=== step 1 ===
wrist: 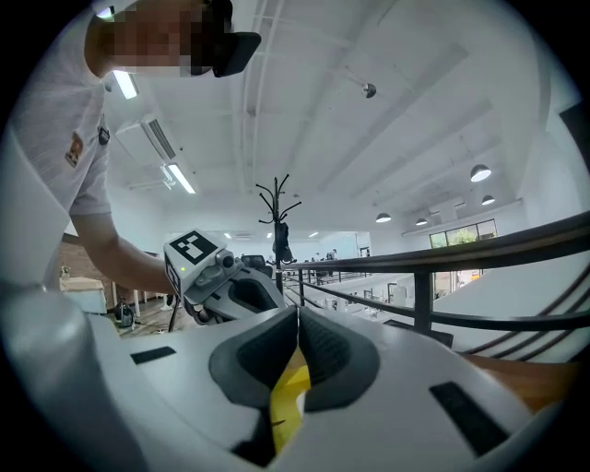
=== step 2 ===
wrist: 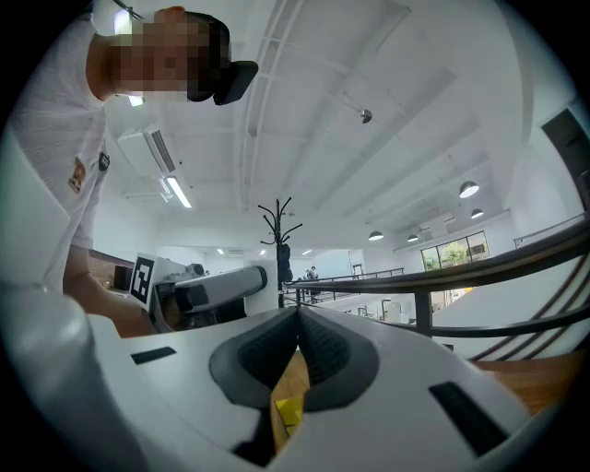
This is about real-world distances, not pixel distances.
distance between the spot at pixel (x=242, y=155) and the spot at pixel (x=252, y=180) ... 0.97 m
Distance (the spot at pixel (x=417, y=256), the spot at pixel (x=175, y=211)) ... 12.41 m
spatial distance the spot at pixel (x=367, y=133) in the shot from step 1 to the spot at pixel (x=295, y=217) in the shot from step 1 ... 3.96 m
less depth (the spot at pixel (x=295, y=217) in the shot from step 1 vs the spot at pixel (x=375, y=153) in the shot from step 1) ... the spot at pixel (x=375, y=153) in the shot from step 1
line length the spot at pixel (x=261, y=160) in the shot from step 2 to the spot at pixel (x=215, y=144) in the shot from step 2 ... 1.26 m
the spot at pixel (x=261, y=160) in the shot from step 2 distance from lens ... 3.43 m
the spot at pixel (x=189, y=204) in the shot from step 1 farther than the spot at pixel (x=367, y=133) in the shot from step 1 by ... 1.66 m
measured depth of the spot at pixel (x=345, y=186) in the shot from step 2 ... 4.74 m
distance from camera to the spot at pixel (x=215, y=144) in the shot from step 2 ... 2.63 m
